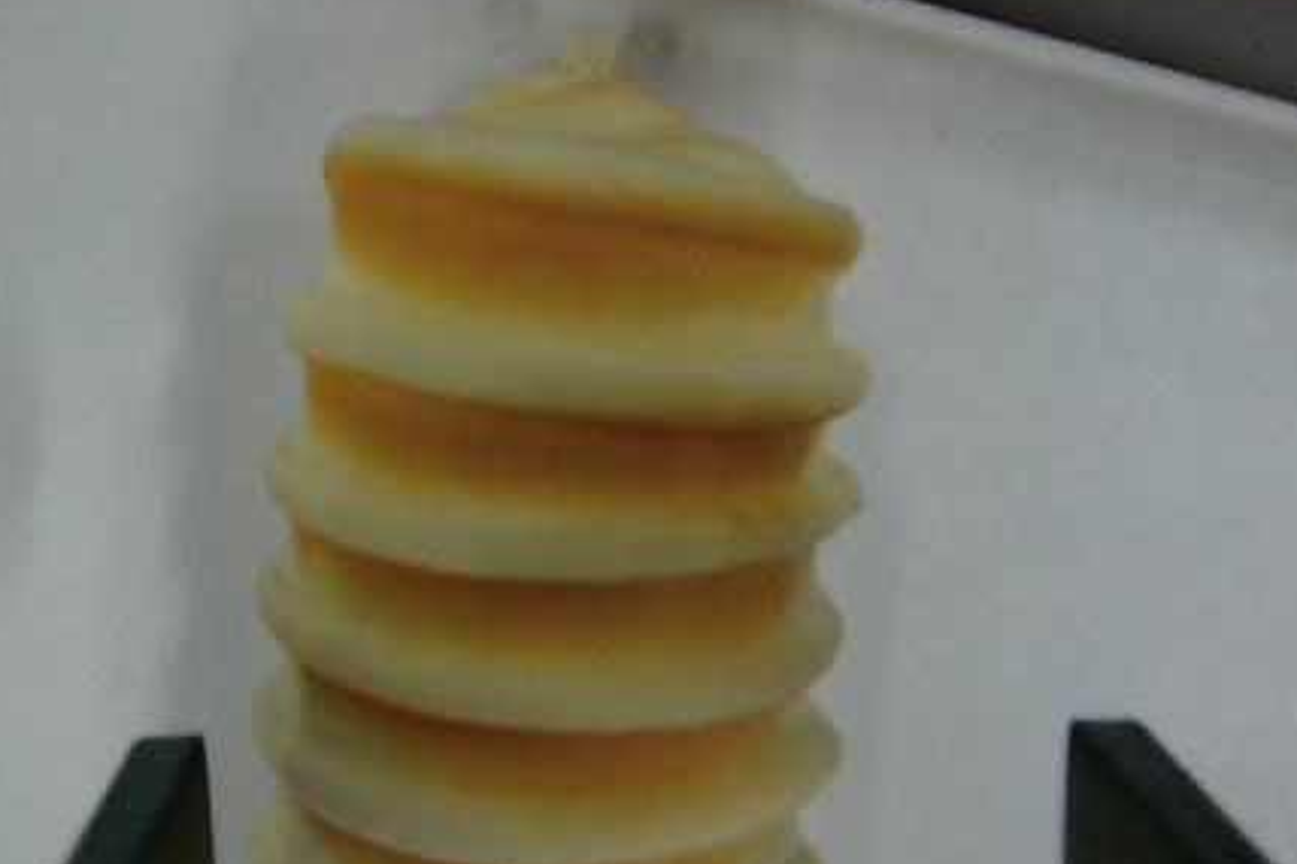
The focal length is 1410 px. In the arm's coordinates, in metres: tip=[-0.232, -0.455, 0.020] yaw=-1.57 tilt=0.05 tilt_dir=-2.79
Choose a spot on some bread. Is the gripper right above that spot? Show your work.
Bread: at (562, 525)
Spot straight below the gripper: (628, 759)
Offset right in the picture ≈ -0.008 m
Offset up in the picture ≈ 0.036 m
Picture right, in the arm's axes = (cos(yaw), sin(yaw)) = (cos(-1.57), sin(-1.57)) = (0.001, -1.000)
Picture up, in the arm's axes = (-sin(yaw), cos(yaw)) = (1.000, 0.001)
Move = offset right × picture right + offset up × picture up = -0.008 × (0.001, -1.000) + 0.036 × (1.000, 0.001) = (0.036, 0.008) m
Target = tip + move = (-0.232, -0.455) + (0.036, 0.008) = (-0.196, -0.447) m
Length of the move = √(0.036² + 0.008²) = 0.037 m
Lined up (within 0.02 m)? 0.037 ≥ 0.02, so no
